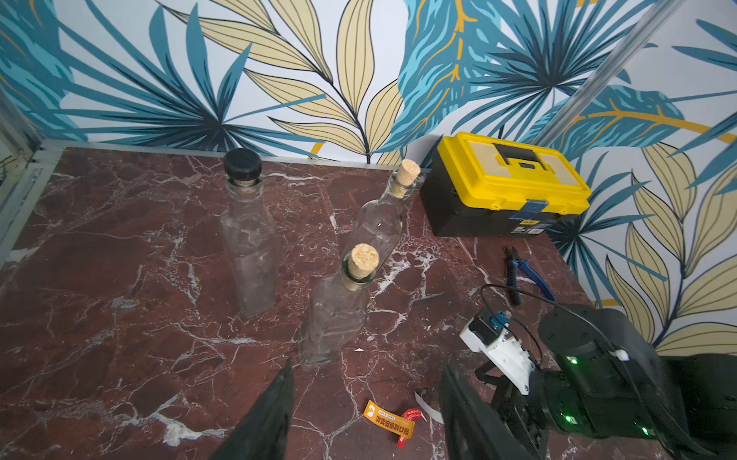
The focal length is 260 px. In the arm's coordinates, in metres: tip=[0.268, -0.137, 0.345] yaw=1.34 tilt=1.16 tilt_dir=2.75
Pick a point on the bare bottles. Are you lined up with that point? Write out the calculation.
Bare bottles: at (246, 238)
Where the gripper would land, going straight down: (282, 426)
Offset right in the image: about -0.079 m
Offset up in the image: about 0.134 m
Image right, in the arm's axes = (cos(yaw), sin(yaw)) = (cos(1.34), sin(1.34)) = (0.229, 0.973)
Image up, in the arm's axes = (-sin(yaw), cos(yaw)) = (-0.973, 0.229)
Move = offset right * image right + offset up * image up = -0.079 * (0.229, 0.973) + 0.134 * (-0.973, 0.229) = (-0.148, -0.046) m
Target = tip + move = (0.268, -0.137) + (-0.148, -0.046) = (0.120, -0.183) m
Distance to move = sqrt((-0.148)^2 + (-0.046)^2) = 0.155 m
Lined up (within 0.02 m)? 0.155 >= 0.02, so no
